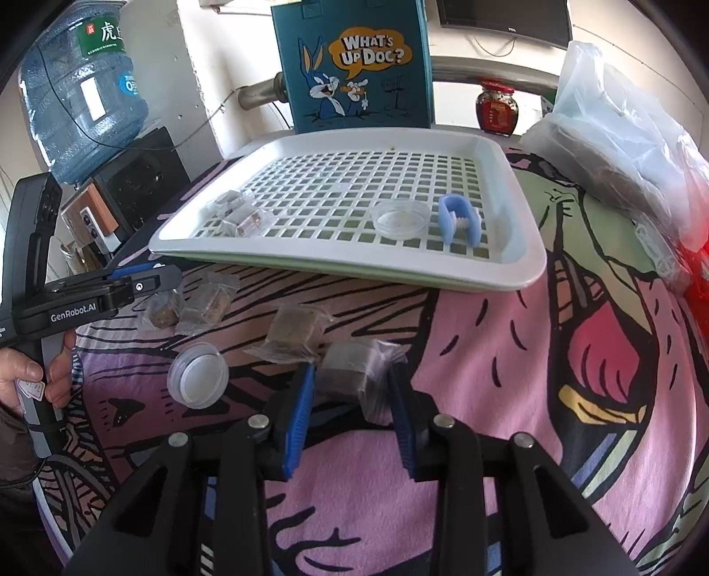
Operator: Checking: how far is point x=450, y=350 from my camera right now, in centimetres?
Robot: Point x=450, y=350 sits 13 centimetres from the camera.
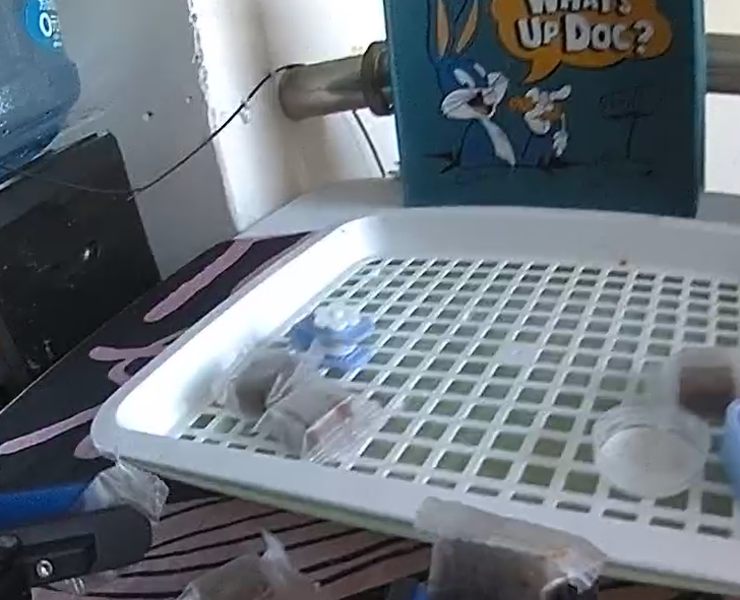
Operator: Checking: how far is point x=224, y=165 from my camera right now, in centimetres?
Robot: Point x=224, y=165 sits 60 centimetres from the camera.
